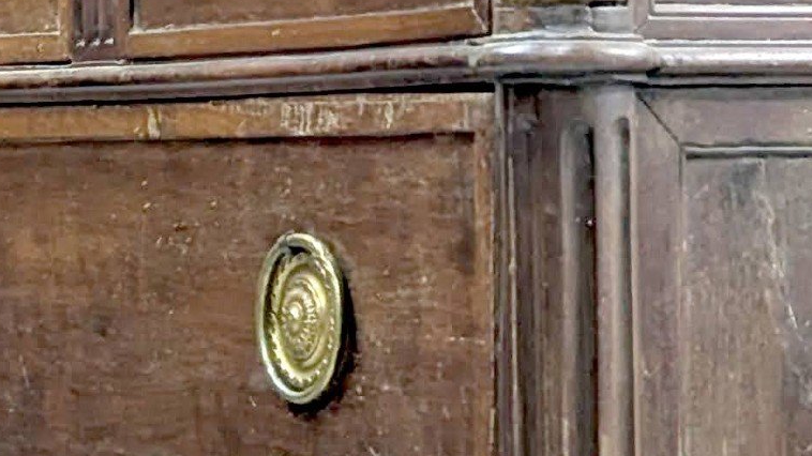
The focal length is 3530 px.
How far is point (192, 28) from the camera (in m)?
1.498
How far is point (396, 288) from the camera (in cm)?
141.9
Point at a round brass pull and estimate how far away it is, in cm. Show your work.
Pixel: (300, 316)
Edges: (299, 232), (302, 405)
Size in pixels = √((302 − 299)² + (405 − 232)²) = 173 px
Real size ≈ 7.1 cm
Depth = focal length × real size / size in pixels = 3530 × 7.1 / 173 = 144.9 cm
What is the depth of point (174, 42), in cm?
150.4
